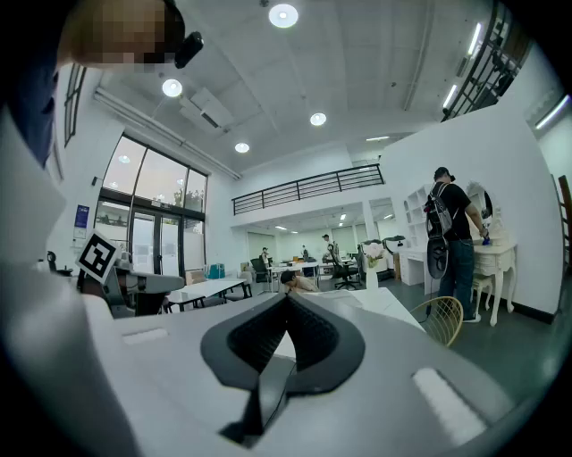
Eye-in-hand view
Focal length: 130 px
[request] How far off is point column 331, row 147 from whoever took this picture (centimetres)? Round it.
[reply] 453cm.
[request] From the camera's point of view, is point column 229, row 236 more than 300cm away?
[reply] Yes.
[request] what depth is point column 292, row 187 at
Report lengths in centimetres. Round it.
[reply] 483cm.
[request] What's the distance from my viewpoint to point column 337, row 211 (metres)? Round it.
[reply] 4.69m.
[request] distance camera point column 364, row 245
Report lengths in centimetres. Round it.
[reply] 312cm.
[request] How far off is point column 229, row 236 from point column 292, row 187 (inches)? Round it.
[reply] 126in.
